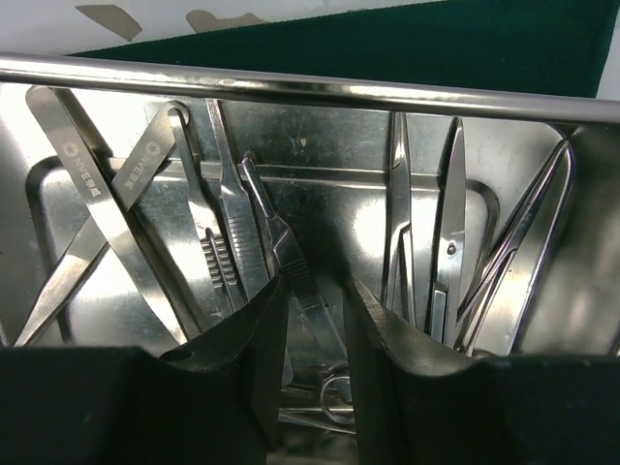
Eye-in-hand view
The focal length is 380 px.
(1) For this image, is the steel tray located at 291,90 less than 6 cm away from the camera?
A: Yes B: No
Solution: B
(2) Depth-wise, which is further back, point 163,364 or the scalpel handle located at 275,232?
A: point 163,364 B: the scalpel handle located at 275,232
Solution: B
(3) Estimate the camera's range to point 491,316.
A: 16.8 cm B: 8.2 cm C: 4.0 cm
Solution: A
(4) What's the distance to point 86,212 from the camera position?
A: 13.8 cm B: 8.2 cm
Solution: A
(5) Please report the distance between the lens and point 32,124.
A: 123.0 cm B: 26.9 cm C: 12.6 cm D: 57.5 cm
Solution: C
